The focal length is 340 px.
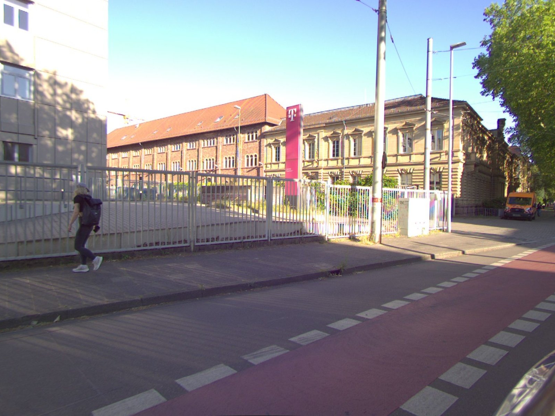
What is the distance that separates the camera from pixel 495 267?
8637mm

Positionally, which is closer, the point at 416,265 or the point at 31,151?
the point at 416,265

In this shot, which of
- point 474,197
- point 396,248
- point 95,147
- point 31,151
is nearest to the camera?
point 396,248

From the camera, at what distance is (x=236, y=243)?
9.41m

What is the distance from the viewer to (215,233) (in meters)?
9.64

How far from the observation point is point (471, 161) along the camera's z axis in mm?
34557

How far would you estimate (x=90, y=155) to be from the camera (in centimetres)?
2722

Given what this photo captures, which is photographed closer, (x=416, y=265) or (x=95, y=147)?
(x=416, y=265)

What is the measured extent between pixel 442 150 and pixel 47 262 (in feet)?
113

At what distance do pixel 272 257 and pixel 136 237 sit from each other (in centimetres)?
322

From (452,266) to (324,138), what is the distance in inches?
1355

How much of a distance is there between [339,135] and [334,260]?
111 ft

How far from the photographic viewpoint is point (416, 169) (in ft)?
116

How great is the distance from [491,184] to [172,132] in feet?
165

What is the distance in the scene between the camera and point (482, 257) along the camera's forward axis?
33.3 ft

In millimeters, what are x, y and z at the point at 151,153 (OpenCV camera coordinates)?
(-24253, -10162, 64949)

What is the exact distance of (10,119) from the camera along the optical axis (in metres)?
23.0

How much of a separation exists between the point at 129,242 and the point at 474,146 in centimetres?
3766

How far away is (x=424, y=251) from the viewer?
10.8 metres

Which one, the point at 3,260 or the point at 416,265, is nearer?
the point at 3,260

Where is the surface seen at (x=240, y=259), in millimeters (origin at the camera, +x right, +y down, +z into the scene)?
(-868, 1147, 7995)

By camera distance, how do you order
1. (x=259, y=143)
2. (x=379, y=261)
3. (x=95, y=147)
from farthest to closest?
1. (x=259, y=143)
2. (x=95, y=147)
3. (x=379, y=261)

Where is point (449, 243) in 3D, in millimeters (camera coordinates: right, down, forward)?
(6076, 1200, 12601)
